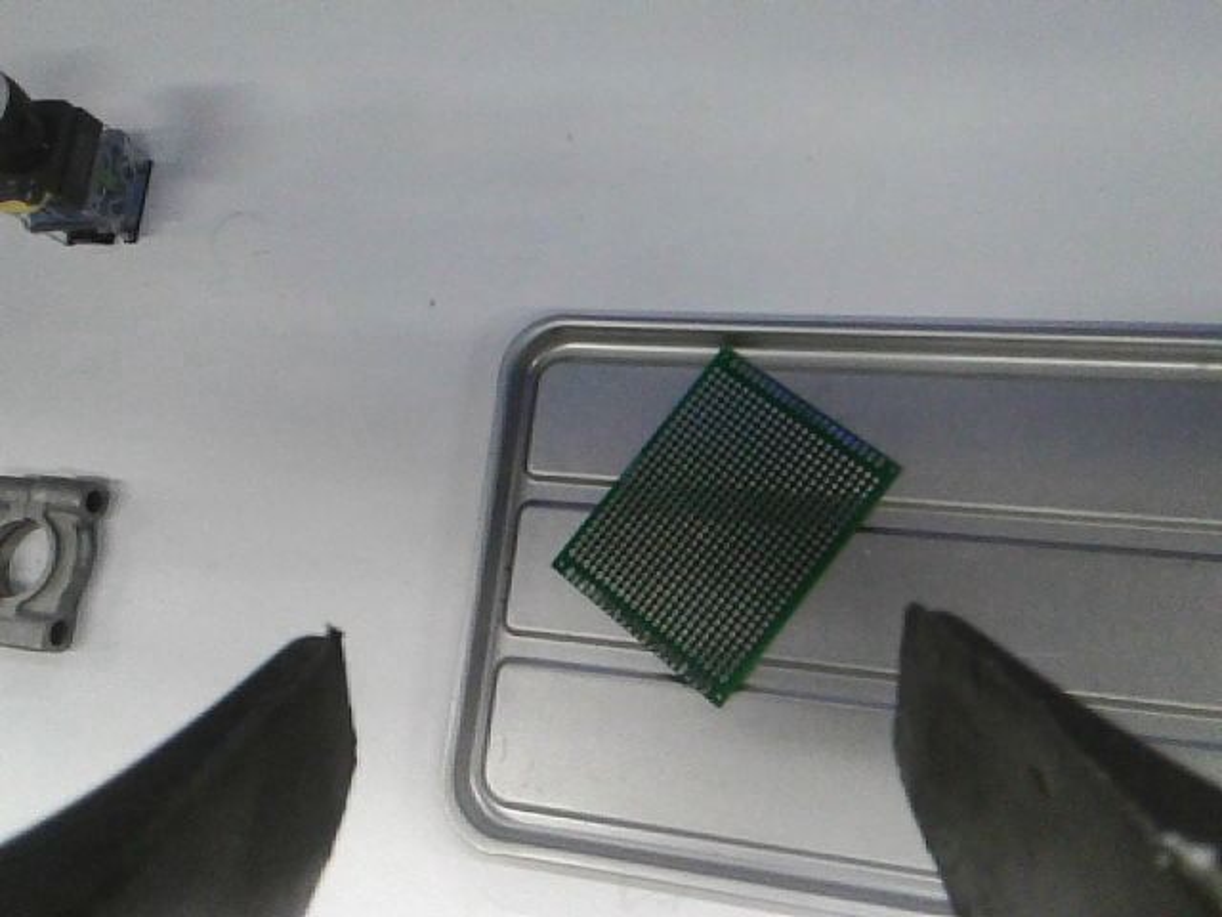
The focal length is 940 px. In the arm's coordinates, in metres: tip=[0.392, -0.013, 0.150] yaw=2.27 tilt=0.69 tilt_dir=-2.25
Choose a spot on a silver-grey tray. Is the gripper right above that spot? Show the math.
Silver-grey tray: at (1051, 514)
Going straight down, the gripper lands at: (715, 721)
Error right in the picture ≈ 0.088 m
Error up in the picture ≈ 0.047 m
Picture right, in the arm's axes = (cos(yaw), sin(yaw)) = (cos(2.27), sin(2.27)) = (-0.644, 0.765)
Picture up, in the arm's axes = (-sin(yaw), cos(yaw)) = (-0.765, -0.644)
Move = error right × picture right + error up × picture up = 0.088 × (-0.644, 0.765) + 0.047 × (-0.765, -0.644) = (-0.093, 0.037) m
Target = tip + move = (0.392, -0.013) + (-0.093, 0.037) = (0.299, 0.024) m
Length of the move = √((-0.093)² + 0.037²) = 0.100 m
Lined up (within 0.02 m)? 0.100 ≥ 0.02, so no
